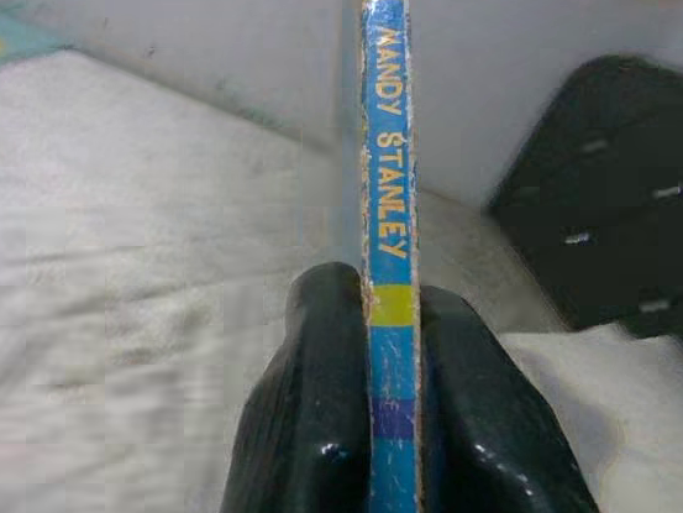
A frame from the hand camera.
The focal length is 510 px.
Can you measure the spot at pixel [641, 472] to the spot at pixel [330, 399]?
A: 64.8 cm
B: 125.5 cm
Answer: A
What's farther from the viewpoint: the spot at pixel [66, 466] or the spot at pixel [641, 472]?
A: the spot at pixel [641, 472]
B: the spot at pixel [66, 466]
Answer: A
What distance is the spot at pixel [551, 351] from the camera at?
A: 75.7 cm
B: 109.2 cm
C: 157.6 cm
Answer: A
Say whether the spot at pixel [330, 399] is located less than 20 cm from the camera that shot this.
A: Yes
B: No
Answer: A
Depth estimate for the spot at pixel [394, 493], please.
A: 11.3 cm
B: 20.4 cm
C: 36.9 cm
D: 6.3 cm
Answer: D
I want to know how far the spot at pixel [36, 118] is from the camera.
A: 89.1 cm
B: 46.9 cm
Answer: A
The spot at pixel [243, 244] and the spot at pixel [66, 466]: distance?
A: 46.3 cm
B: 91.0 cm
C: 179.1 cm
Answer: A
